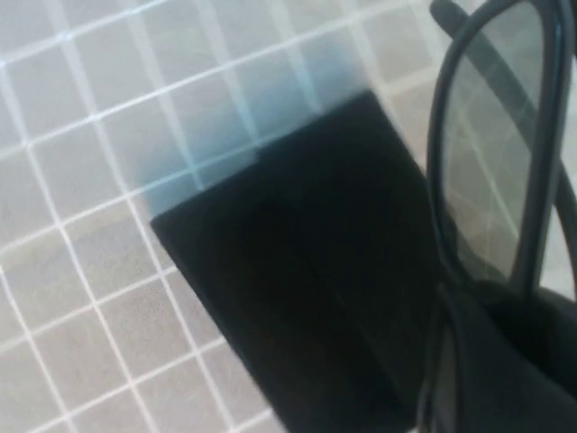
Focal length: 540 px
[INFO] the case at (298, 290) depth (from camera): 30.2 cm
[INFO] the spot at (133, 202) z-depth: 31.1 cm
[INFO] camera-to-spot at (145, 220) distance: 31.1 cm
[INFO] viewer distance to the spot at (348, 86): 32.3 cm
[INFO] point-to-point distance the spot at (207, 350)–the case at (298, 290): 6.3 cm
